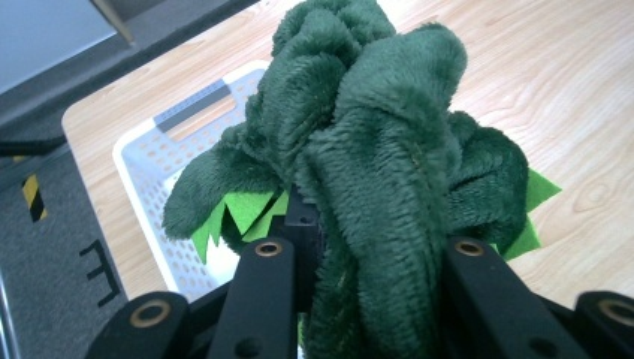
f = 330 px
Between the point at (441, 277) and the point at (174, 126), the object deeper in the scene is the point at (174, 126).
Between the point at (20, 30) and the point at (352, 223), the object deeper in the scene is the point at (20, 30).
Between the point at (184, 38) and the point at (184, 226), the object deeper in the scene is the point at (184, 38).
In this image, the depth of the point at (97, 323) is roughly 35.7 inches.
